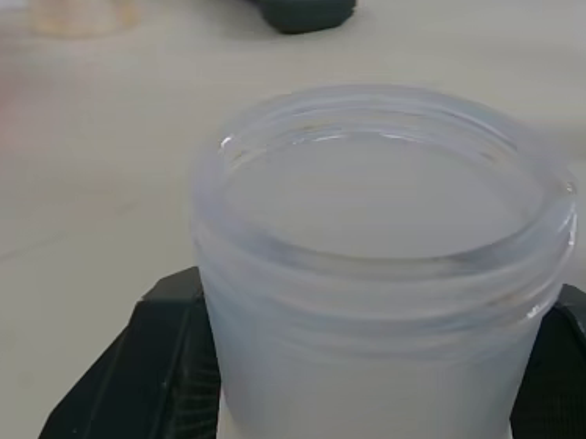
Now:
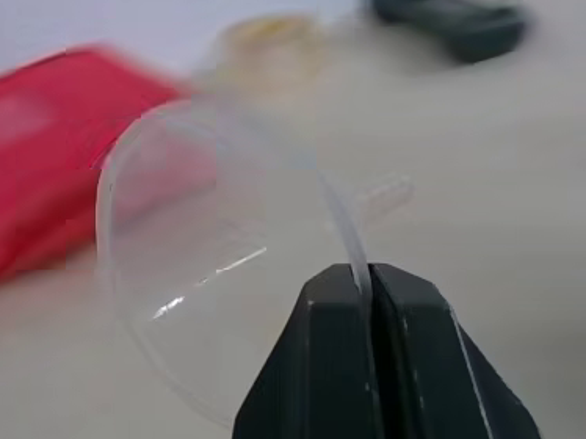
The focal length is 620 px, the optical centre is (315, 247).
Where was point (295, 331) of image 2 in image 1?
on the gripper
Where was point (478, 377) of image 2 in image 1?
on the gripper
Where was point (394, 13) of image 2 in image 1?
out of view
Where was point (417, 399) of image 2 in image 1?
on the gripper
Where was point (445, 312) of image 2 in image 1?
on the gripper
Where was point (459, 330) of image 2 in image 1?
on the gripper
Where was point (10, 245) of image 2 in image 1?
out of view
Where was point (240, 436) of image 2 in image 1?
on the gripper
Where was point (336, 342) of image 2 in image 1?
on the gripper
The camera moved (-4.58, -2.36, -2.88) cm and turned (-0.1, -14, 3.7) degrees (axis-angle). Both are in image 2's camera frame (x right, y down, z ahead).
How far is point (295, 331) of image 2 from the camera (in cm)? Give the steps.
Same point in image 1: it moves with the camera, so can't triangulate
Depth ≈ 7.2 cm
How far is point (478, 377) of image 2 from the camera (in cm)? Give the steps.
Same point in image 1: it moves with the camera, so can't triangulate
Depth ≈ 6.8 cm
